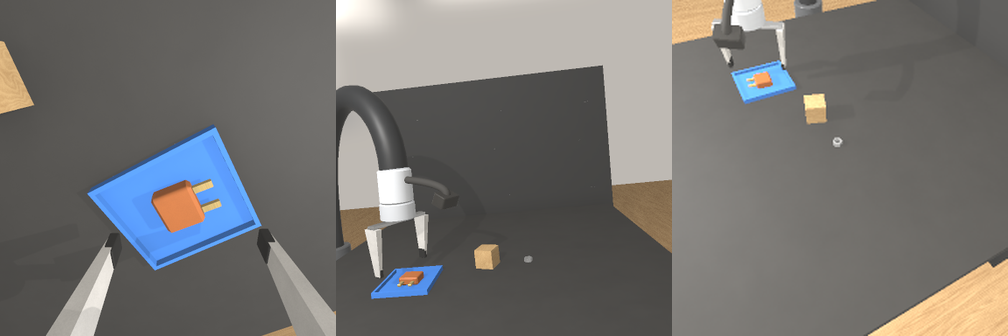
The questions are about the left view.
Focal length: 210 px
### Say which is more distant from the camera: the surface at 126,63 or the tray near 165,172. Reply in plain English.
Looks like the tray near 165,172.

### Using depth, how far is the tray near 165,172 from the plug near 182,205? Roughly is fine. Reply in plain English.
Around 0.03 metres.

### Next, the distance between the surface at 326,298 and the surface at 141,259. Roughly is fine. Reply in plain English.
They're about 0.25 metres apart.

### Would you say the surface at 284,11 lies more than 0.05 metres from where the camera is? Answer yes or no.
yes

